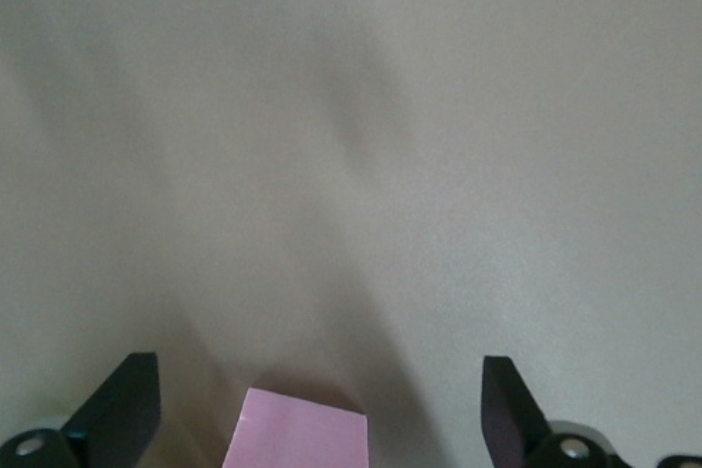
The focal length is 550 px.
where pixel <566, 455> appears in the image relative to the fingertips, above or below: Below.
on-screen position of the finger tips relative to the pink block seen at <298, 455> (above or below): Above.
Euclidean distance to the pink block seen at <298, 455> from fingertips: 9.5cm.
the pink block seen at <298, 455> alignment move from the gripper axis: 1.4cm left, then 6.5cm down.
